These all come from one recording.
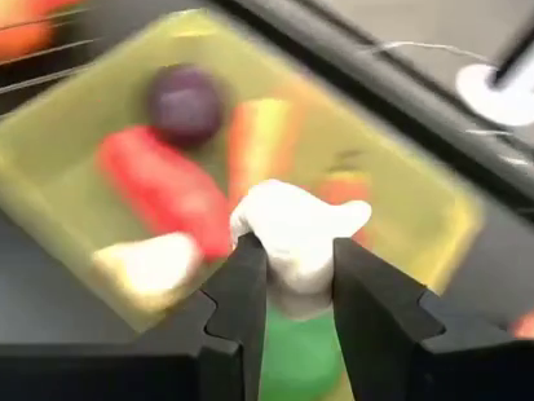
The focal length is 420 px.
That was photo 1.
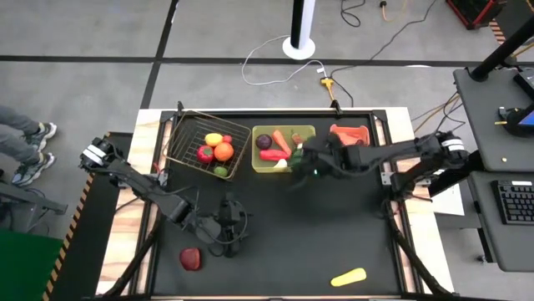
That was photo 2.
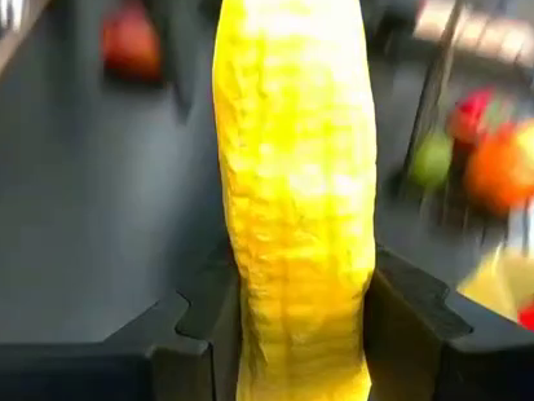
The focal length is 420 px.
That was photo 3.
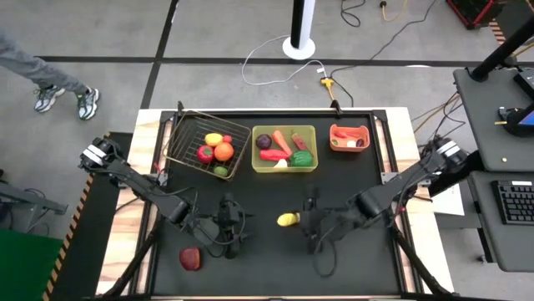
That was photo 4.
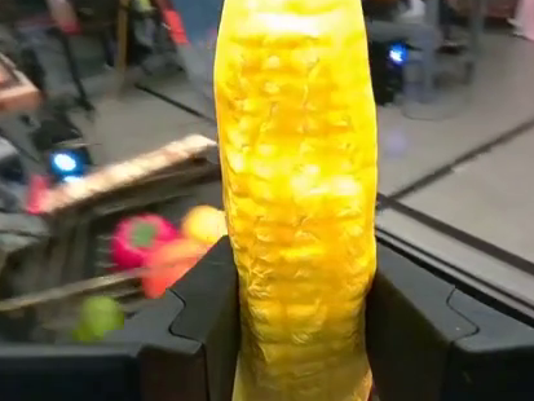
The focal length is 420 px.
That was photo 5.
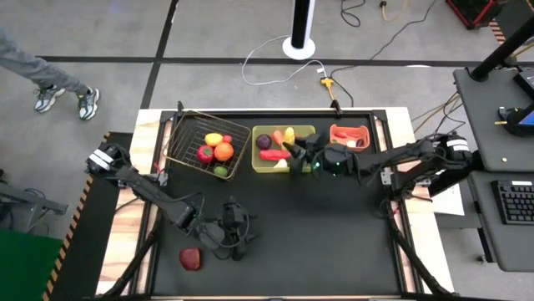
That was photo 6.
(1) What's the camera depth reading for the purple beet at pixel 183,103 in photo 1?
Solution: 0.289 m.
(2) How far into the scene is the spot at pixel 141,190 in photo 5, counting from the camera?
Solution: 0.625 m.
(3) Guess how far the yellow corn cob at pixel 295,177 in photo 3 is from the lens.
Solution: 0.078 m.
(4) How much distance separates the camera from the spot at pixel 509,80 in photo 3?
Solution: 0.630 m.
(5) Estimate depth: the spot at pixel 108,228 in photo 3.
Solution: 0.329 m.
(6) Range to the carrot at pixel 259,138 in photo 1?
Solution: 0.302 m.
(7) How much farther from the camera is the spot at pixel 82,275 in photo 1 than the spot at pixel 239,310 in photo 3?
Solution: 0.189 m.
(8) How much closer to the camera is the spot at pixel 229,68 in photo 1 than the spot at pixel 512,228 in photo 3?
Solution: 0.132 m.
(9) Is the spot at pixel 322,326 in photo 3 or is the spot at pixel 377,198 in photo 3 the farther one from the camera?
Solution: The spot at pixel 377,198 in photo 3.
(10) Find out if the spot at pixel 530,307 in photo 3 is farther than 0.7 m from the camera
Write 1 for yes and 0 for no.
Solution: 0
